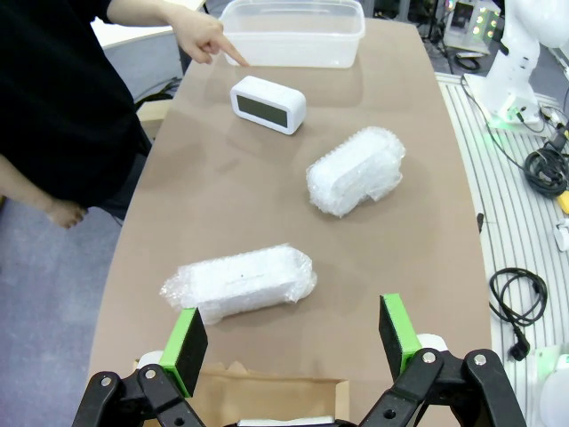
How do the spot at pixel (425, 78) and the spot at pixel (292, 115) compare, which is closer to the camera?
The spot at pixel (292, 115).
How do the spot at pixel (251, 374) and the spot at pixel (402, 116) compare, which is closer to the camera?
The spot at pixel (251, 374).
How do the slimmer roll located at (238, 283) and the spot at pixel (339, 280) compare, which is closer to the camera?
The slimmer roll located at (238, 283).
Depth of the spot at pixel (206, 193) from the viewer, in mm?
Roughly 529 mm.
Could you estimate how far the spot at pixel (441, 207) is from the camera, in mm?
Roughly 495 mm.
What's the 3D distance the slimmer roll located at (238, 283) to the spot at pixel (292, 115), in mm?
Roughly 308 mm.
